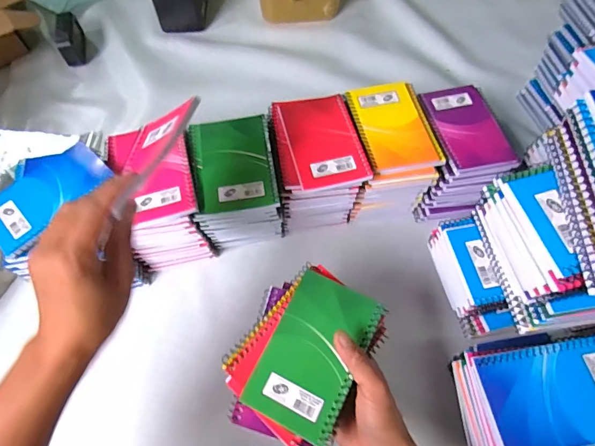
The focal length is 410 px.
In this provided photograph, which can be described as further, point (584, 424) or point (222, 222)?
point (222, 222)

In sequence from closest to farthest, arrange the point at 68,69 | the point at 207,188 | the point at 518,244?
the point at 518,244, the point at 207,188, the point at 68,69

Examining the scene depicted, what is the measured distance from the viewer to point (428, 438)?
45.5cm

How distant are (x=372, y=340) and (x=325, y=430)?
85mm

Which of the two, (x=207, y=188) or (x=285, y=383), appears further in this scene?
(x=207, y=188)

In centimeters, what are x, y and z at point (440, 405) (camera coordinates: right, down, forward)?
(16.0, 20.4, 45.8)

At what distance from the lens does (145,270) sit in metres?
0.524

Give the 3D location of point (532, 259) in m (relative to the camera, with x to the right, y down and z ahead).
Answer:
(0.181, 0.028, 0.316)

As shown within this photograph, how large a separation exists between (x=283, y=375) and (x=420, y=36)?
2.104ft

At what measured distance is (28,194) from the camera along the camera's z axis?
448mm

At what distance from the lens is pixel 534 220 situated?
1.009 ft

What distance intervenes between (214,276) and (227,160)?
0.519 ft

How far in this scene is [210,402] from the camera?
18.47 inches

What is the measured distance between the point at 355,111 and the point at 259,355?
1.028 feet

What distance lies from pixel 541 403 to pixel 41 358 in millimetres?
394

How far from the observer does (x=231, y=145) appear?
482 millimetres

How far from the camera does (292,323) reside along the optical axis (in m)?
0.373

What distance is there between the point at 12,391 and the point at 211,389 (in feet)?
0.751

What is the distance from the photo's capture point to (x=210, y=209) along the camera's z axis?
44.4 centimetres

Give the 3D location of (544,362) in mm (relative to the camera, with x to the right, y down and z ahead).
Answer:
(219, 124, 364)

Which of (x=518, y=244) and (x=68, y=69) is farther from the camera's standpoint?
(x=68, y=69)

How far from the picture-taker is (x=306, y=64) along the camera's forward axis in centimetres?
70.4

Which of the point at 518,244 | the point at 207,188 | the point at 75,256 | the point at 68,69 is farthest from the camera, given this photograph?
the point at 68,69
